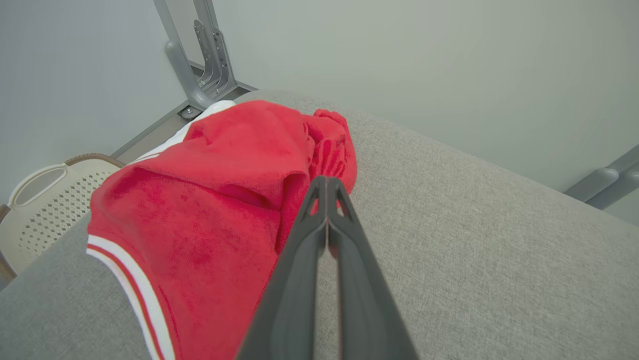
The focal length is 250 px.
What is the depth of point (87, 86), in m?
0.466
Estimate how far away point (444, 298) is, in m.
0.165
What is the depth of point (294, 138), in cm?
16.2
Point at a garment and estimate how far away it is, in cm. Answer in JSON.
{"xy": [193, 210], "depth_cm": 13.2}
